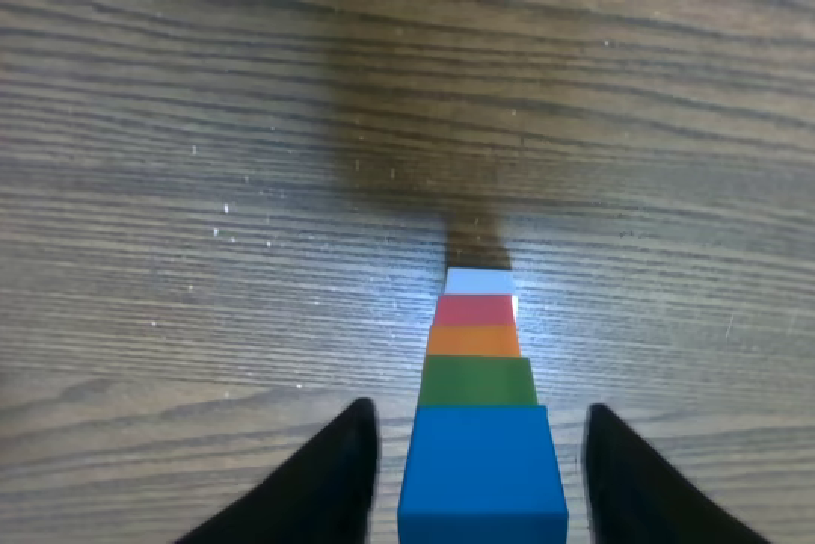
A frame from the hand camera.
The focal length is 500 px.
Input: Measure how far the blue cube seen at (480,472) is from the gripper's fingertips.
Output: 23 mm.
